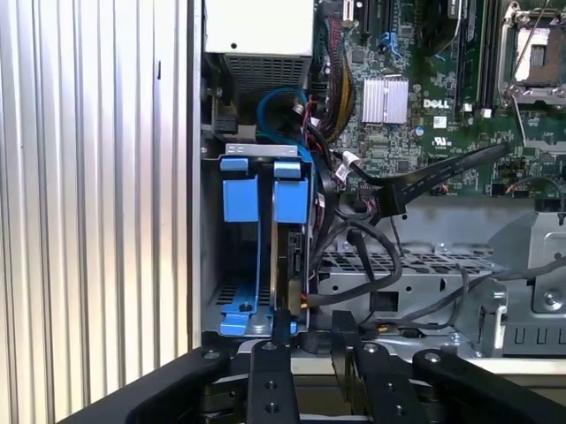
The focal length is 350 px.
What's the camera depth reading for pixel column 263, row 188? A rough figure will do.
approx. 0.23 meters
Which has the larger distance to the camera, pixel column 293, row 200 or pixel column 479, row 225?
pixel column 479, row 225
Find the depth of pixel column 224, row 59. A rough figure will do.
approx. 0.21 meters
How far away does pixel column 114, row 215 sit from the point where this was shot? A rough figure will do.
approx. 0.37 meters
